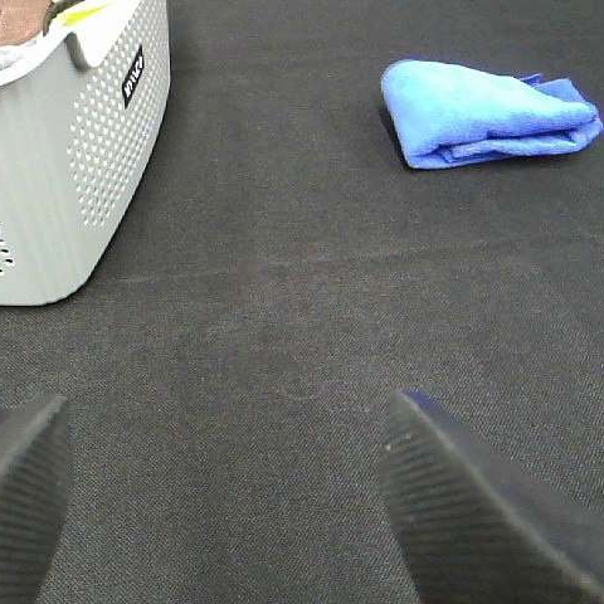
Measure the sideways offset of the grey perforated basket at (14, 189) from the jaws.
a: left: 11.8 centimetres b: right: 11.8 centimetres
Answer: a
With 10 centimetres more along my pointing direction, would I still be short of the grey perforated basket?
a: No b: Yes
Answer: b
